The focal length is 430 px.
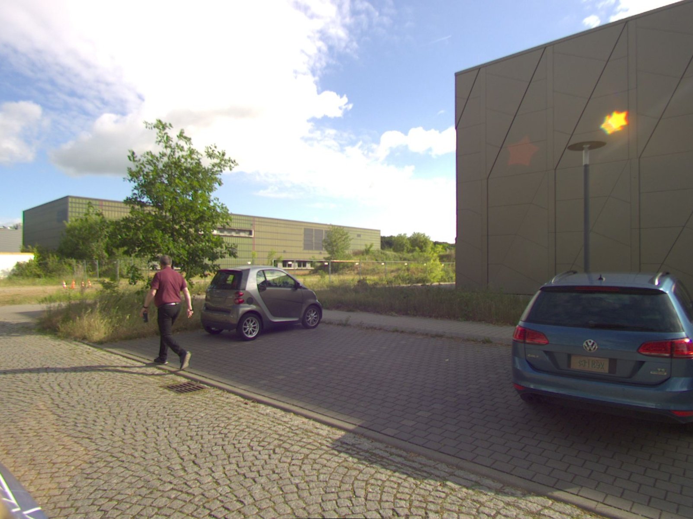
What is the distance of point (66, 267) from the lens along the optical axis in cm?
4118

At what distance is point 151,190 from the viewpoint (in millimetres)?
11586

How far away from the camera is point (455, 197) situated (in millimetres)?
19538

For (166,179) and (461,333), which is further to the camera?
(166,179)

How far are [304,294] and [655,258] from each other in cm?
1250

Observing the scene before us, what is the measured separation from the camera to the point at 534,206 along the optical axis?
57.5 feet

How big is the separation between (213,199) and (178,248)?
1.66 metres

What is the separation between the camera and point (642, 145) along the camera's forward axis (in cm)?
1519

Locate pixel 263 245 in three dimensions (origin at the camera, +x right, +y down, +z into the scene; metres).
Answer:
(-15.03, -2.51, 78.47)

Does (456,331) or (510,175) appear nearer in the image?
(456,331)

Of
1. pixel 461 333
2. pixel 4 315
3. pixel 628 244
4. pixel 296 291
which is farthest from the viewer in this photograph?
pixel 628 244

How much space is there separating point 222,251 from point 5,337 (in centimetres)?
580

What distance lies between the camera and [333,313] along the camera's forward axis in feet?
43.6

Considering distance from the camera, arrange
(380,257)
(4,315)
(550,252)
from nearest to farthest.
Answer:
(4,315) → (550,252) → (380,257)

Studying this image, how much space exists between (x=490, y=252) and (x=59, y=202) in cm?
5967

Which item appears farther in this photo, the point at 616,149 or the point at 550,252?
the point at 550,252

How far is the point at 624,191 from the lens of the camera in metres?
15.5

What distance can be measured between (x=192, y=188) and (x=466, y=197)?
39.8ft

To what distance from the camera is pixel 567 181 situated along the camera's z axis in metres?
16.8

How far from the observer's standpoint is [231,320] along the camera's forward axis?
892 centimetres

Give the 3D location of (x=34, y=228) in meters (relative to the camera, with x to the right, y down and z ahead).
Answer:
(-47.68, -4.61, 65.26)

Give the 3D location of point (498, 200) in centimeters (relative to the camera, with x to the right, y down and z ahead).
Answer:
(650, -245, 1856)

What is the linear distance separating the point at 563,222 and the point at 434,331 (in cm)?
997
